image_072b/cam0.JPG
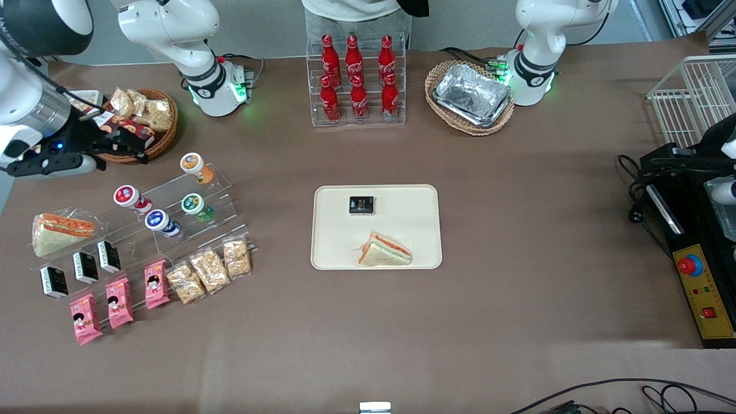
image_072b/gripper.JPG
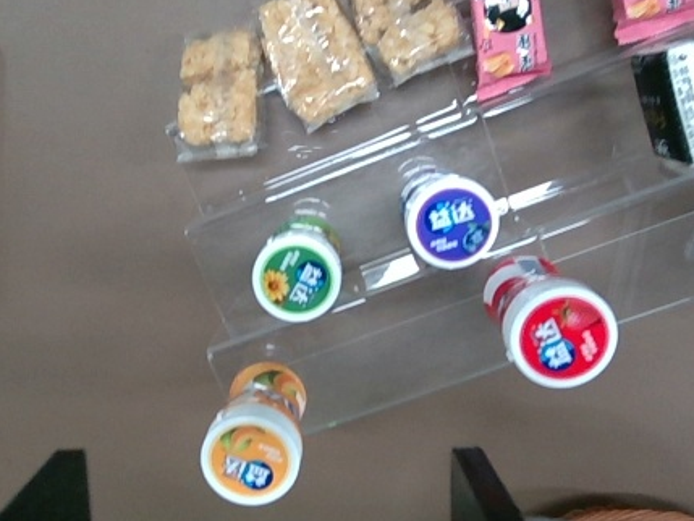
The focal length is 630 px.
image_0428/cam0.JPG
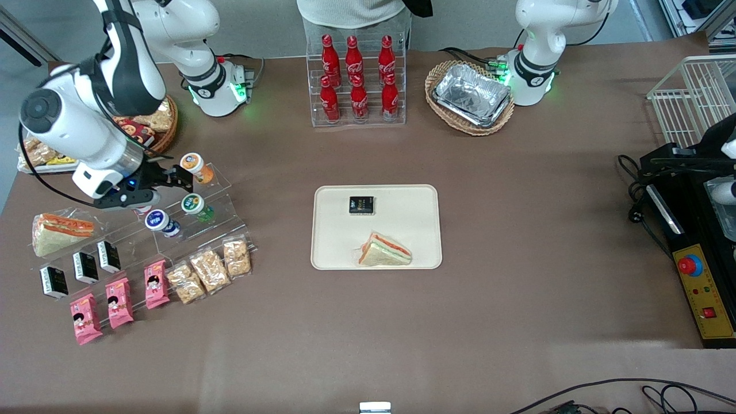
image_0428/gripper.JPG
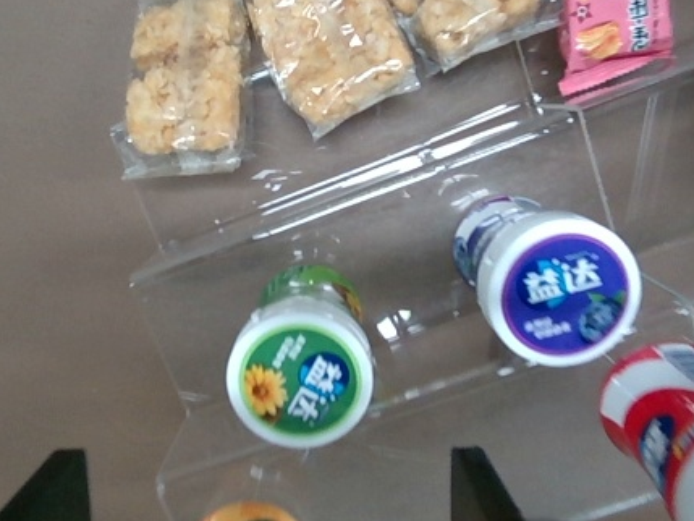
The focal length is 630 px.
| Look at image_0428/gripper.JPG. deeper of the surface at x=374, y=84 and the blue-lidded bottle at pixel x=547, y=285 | The surface at x=374, y=84 |
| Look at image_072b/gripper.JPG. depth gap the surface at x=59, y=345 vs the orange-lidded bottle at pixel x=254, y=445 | 0.238 m |
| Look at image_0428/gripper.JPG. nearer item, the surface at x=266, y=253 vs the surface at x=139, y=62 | The surface at x=139, y=62 |
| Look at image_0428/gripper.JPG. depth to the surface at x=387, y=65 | 0.319 m |
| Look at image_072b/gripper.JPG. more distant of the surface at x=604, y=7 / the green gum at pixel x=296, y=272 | The surface at x=604, y=7 |
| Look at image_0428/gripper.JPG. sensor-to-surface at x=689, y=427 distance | 0.197 m |
